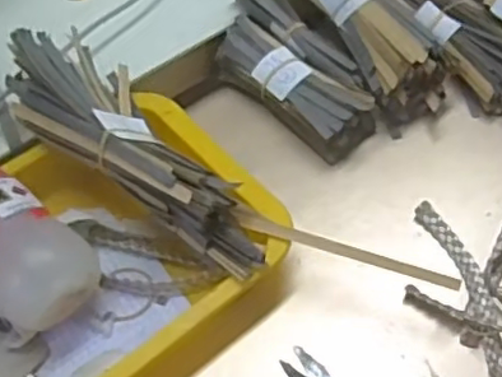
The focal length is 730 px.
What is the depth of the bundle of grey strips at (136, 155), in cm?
50.4
